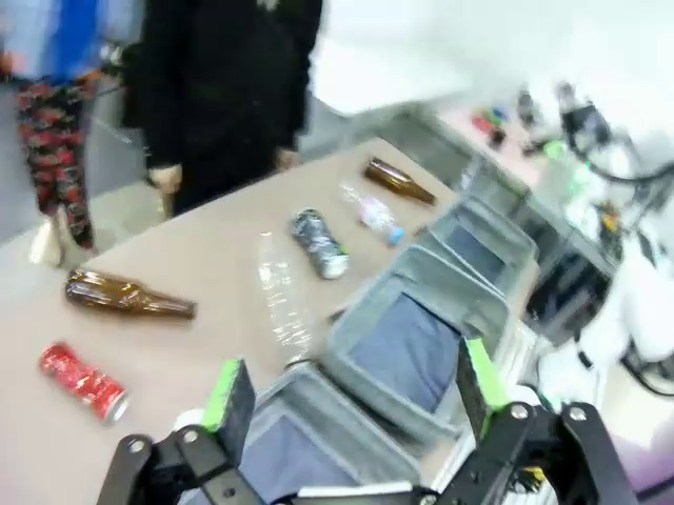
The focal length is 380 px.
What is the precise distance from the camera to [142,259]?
1.782 feet

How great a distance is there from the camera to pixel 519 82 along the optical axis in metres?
2.610

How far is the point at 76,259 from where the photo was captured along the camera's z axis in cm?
130.9

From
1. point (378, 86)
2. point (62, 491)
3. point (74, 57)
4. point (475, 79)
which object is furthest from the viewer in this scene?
point (475, 79)

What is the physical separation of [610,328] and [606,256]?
1143mm

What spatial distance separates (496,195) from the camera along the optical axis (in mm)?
2771

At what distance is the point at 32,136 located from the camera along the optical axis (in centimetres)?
86.2

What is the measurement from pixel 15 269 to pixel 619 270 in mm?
1988

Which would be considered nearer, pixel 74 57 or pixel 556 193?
pixel 74 57

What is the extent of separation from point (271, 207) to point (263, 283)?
185 mm

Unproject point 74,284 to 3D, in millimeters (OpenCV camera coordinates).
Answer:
(-352, 35, 426)

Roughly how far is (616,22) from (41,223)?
3713 mm

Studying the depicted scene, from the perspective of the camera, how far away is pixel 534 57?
241.9 cm

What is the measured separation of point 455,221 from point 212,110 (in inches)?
24.90

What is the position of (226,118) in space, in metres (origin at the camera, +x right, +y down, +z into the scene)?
(-0.247, -0.313, 0.792)

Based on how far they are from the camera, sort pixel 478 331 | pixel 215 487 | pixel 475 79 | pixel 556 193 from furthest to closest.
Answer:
pixel 475 79
pixel 556 193
pixel 478 331
pixel 215 487

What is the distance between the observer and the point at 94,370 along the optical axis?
37.4cm

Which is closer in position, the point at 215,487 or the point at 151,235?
the point at 215,487

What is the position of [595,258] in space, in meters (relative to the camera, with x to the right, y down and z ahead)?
(1.280, 0.000, 1.593)

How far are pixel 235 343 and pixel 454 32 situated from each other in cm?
314.6

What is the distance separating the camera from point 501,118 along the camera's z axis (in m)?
2.301

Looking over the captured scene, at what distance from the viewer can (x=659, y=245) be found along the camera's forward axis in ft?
7.130

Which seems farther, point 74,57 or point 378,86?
point 378,86
